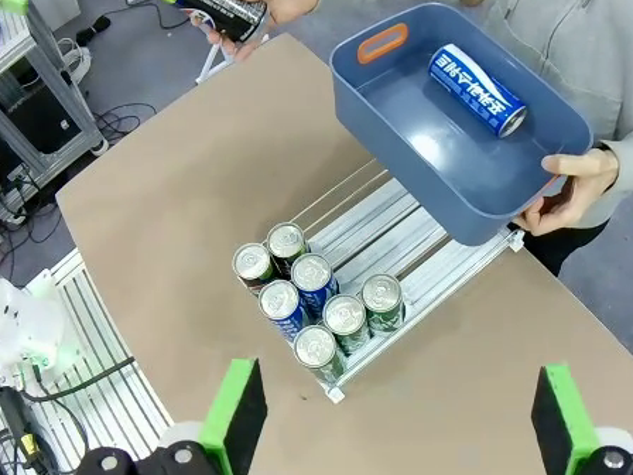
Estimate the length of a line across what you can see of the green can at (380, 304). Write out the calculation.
True span ≈ 4.5 cm
Edge pixels: (366, 308), (401, 299)
Span in the image = √((401 − 366)² + (308 − 299)²) = 36 px
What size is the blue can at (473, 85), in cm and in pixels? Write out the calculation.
True span ≈ 13.8 cm
Edge pixels: (437, 52), (517, 126)
Span in the image = √((517 − 437)² + (126 − 52)²) = 109 px
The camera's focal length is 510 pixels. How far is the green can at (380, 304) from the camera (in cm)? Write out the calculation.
Depth = focal length × true span ÷ span in the image = 510 × 4.5 ÷ 36 = 63.8 cm
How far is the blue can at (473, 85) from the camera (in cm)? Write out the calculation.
Depth = focal length × true span ÷ span in the image = 510 × 13.8 ÷ 109 = 64.6 cm
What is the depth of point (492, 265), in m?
0.781
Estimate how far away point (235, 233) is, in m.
0.818
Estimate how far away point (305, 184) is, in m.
0.852
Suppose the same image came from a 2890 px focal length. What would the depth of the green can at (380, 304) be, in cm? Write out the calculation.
Depth = focal length × true span ÷ span in the image = 2890 × 4.5 ÷ 36 = 361.2 cm
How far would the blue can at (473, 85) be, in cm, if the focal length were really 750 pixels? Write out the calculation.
Depth = focal length × true span ÷ span in the image = 750 × 13.8 ÷ 109 = 95.0 cm
